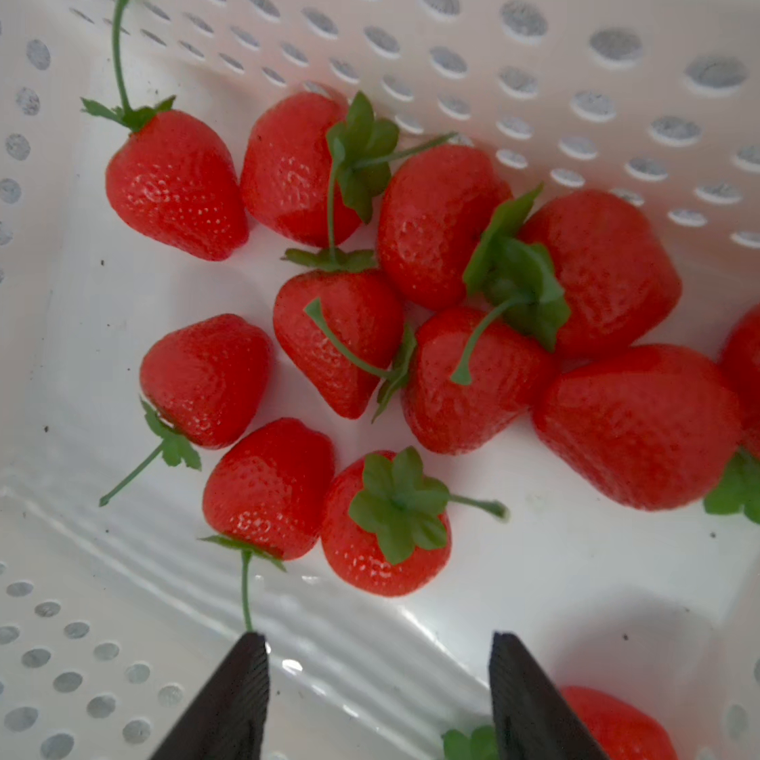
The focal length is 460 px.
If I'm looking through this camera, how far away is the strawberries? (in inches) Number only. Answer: 5.0
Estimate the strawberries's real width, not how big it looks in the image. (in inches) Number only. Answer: 1.4
